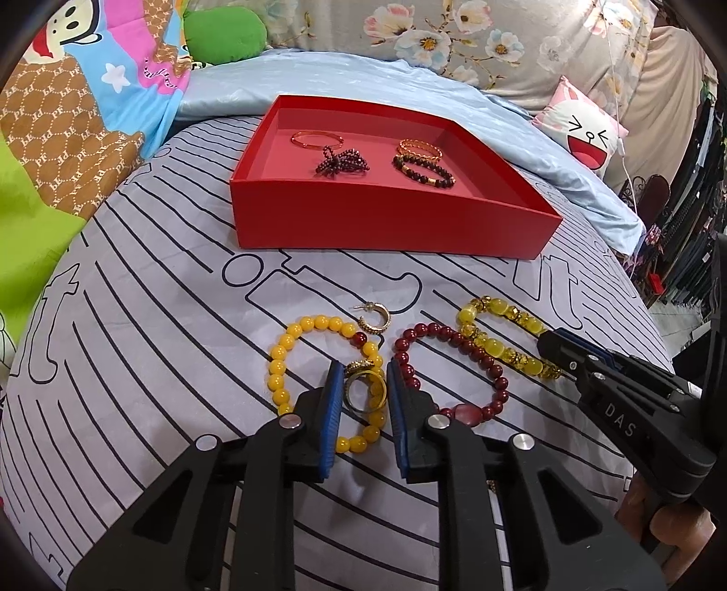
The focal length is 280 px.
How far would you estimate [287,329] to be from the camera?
13.7 centimetres

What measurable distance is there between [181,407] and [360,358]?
9.2 cm

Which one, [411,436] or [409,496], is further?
[409,496]

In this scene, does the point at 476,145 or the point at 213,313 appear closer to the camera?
the point at 213,313

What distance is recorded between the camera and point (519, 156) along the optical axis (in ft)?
1.301

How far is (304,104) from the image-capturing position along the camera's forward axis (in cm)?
28.3

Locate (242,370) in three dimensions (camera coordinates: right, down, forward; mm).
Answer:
(-57, 35, 120)

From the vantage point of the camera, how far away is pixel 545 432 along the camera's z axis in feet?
0.410

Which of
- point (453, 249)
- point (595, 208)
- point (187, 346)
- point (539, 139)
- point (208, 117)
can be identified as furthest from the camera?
point (539, 139)

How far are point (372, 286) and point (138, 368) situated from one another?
142 millimetres

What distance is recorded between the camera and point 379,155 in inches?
11.40

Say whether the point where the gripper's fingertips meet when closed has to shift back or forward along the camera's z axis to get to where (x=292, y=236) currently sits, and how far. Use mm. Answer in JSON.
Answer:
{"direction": "forward", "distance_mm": 32}

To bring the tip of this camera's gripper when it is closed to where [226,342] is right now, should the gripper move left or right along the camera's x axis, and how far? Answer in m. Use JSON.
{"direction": "left", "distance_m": 0.068}

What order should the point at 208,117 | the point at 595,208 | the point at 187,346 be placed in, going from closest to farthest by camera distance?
the point at 187,346 < the point at 208,117 < the point at 595,208

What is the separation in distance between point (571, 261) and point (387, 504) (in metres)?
0.295

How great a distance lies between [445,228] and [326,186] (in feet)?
0.274

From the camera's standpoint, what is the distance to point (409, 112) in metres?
0.311

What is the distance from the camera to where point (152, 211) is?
0.171 m

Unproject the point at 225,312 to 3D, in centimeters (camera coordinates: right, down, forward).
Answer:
(-7.4, 0.9, 13.6)

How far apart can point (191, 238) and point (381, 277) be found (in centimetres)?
13.2

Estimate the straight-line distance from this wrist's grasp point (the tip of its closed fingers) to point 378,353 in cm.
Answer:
1.2

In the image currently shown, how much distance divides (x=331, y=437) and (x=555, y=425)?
14.2cm

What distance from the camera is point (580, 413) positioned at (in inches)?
5.32

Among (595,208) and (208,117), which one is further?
(595,208)

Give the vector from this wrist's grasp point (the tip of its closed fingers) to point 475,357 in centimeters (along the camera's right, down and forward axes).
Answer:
(6.5, 0.0, 1.9)

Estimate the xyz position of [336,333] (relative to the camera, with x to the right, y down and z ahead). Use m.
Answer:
(-0.014, 0.019, 0.144)

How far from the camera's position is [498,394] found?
134mm
